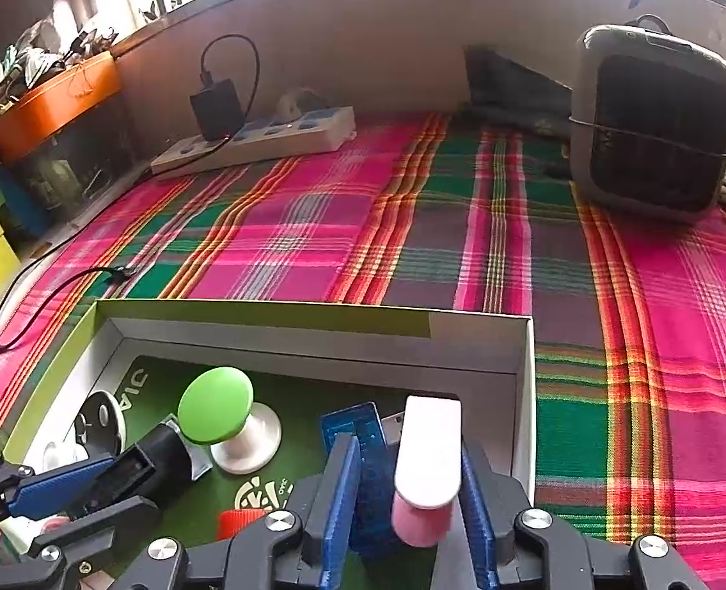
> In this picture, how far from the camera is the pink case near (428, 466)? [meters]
0.094 meters.
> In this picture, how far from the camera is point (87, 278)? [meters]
0.306 meters.
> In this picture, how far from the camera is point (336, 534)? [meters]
0.073 meters.
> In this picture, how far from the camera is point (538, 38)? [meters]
0.316 meters.
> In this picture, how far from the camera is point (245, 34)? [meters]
0.407 meters.
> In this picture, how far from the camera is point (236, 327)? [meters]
0.179 meters.
